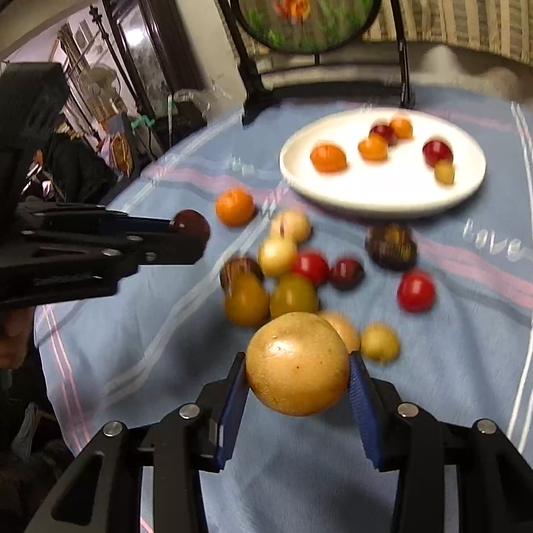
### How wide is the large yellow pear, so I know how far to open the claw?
4.3 cm

